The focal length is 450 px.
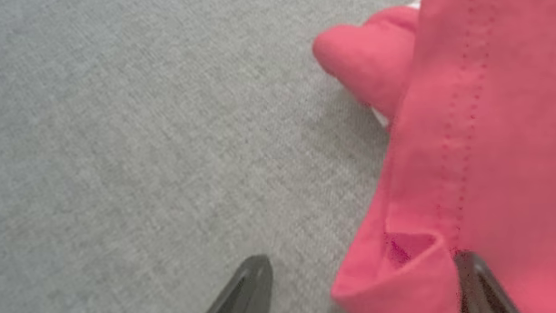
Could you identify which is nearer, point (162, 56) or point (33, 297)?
point (33, 297)

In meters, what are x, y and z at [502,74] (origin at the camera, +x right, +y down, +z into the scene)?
(0.050, -0.019, 0.098)

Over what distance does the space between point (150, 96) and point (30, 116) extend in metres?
0.040

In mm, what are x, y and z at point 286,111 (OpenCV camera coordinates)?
(3, -14, 144)

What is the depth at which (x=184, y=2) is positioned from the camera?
199 mm

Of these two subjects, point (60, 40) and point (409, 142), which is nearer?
point (409, 142)

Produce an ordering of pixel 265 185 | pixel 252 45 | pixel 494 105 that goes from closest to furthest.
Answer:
1. pixel 494 105
2. pixel 265 185
3. pixel 252 45

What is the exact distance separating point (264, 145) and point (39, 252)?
65mm

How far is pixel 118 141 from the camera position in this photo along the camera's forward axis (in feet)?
0.482

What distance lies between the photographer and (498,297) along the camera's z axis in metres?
0.078

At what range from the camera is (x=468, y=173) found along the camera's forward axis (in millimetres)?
97

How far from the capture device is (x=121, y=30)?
0.190 metres

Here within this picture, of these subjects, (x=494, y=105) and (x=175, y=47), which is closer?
(x=494, y=105)

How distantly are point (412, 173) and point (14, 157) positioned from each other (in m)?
0.121

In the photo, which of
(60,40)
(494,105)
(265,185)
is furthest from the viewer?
(60,40)

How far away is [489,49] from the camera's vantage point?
100mm

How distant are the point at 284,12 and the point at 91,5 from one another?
0.082 meters

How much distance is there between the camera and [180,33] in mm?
183

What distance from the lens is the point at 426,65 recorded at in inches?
4.12

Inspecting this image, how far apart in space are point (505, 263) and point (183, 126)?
3.97 inches

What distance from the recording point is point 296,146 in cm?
13.2

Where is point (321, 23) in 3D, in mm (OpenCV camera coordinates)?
(17, -49, 175)
